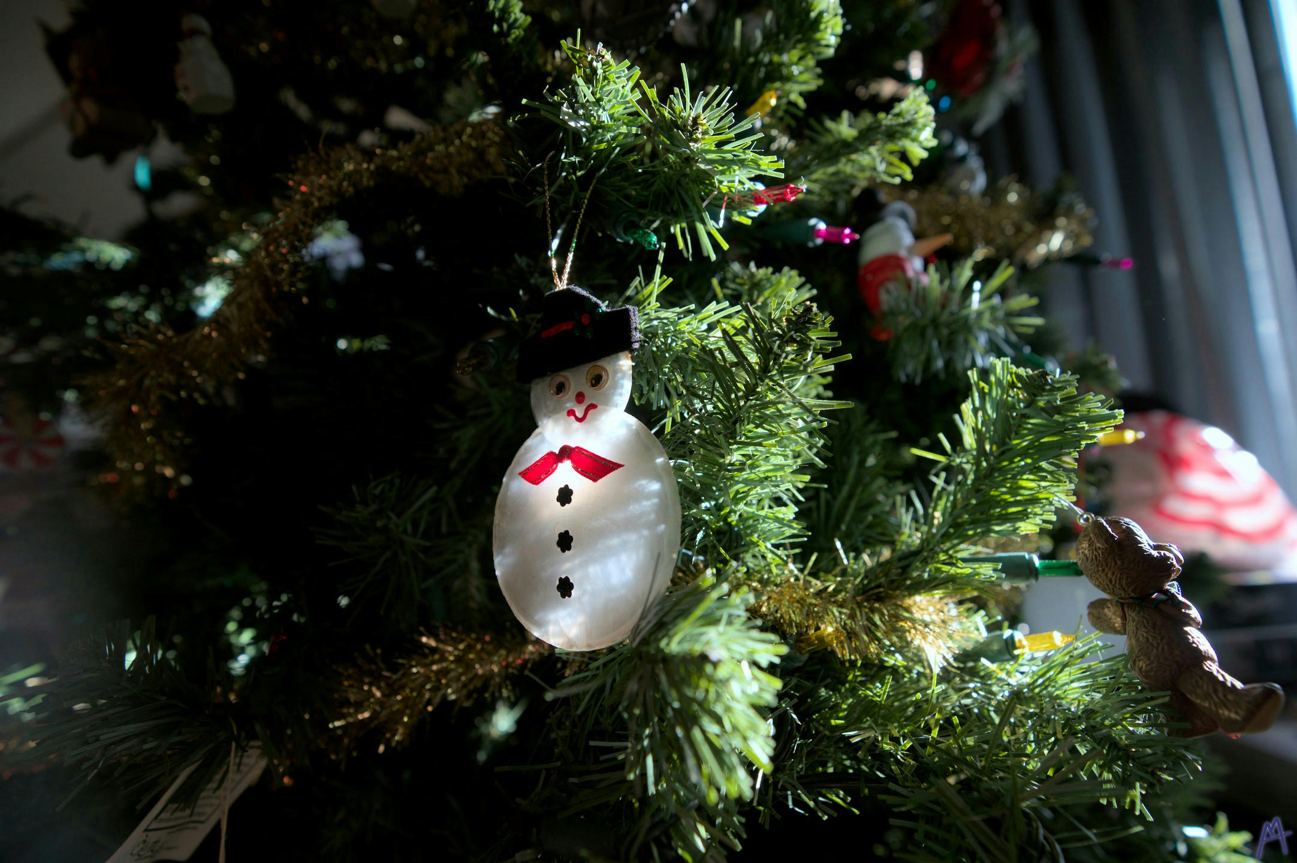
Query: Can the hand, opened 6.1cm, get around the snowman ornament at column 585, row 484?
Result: Yes
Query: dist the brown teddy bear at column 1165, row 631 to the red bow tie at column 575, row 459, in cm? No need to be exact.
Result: ~16cm
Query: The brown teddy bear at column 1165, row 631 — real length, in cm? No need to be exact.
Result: ~7cm
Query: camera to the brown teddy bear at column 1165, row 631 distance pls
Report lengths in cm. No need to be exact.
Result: ~21cm
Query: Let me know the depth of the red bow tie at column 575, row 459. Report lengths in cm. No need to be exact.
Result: ~22cm
